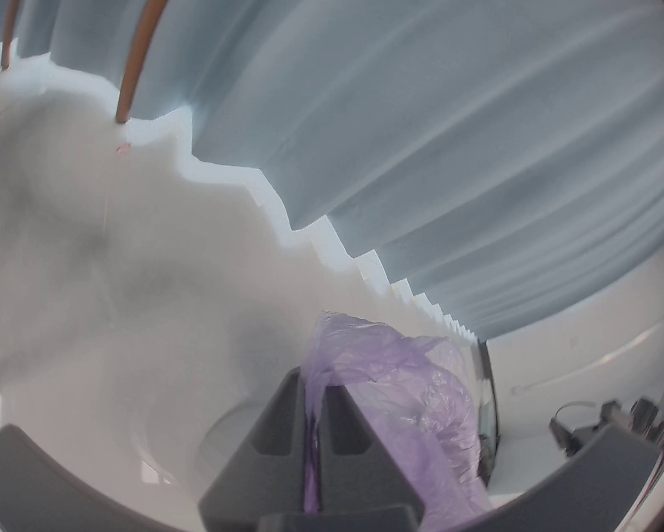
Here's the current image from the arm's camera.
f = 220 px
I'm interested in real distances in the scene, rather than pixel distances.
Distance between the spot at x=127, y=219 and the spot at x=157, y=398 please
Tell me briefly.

The distance is about 223 millimeters.

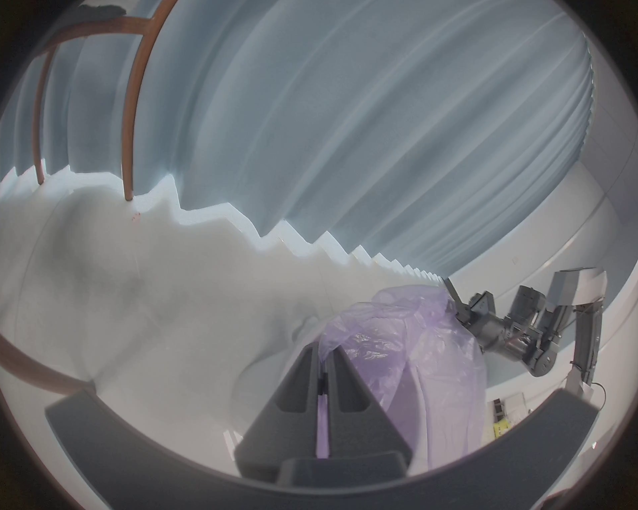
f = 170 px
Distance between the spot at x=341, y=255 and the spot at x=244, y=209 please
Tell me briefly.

The distance is about 428 millimeters.

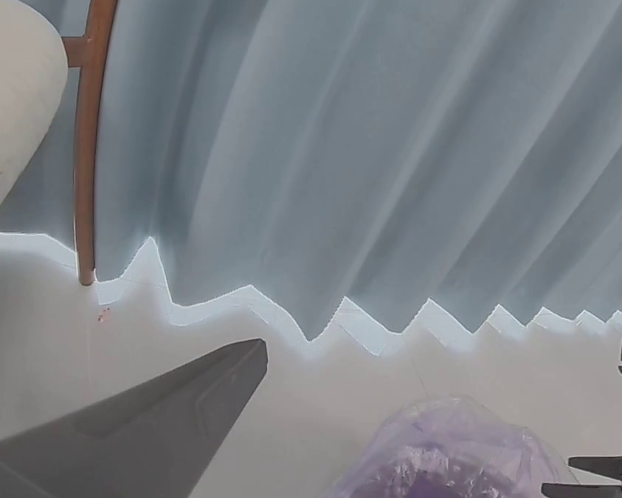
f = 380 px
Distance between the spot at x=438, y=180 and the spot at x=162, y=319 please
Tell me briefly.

The distance is about 497 millimeters.

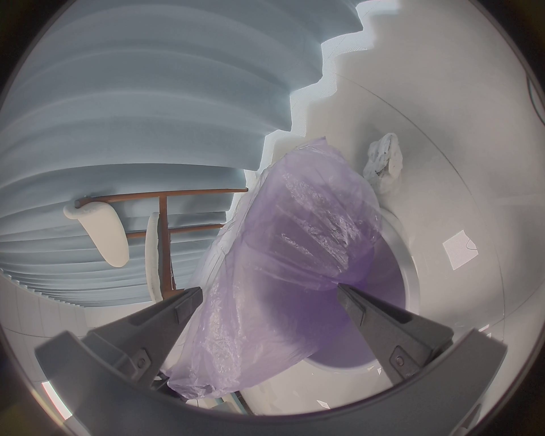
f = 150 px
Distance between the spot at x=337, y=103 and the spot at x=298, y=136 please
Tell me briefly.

The distance is about 154 millimeters.

